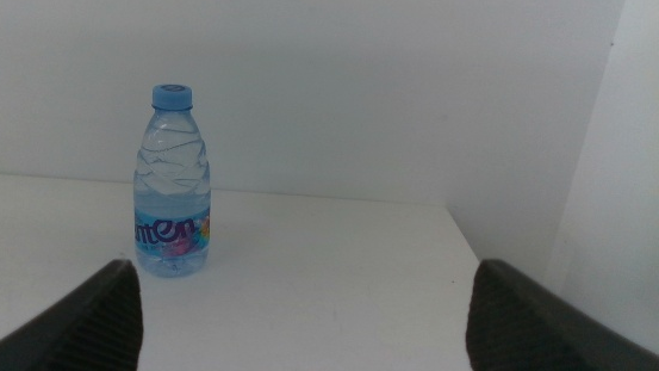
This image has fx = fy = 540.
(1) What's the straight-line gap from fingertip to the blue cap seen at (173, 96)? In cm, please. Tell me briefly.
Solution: The blue cap seen at (173, 96) lies roughly 33.6 cm from the fingertips.
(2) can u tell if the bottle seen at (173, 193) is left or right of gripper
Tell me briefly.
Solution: Relative to the gripper, the bottle seen at (173, 193) is on the left.
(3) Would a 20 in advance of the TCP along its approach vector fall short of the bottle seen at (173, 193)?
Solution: no
